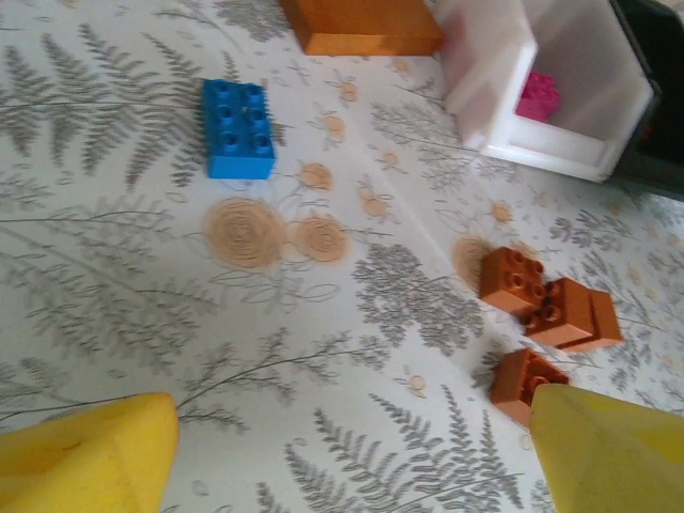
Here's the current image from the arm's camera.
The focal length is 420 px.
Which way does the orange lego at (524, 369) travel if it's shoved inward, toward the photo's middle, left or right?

Left.

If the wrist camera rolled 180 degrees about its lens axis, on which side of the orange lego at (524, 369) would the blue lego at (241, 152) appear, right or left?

Right.

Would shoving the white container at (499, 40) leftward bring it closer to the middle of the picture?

Yes.

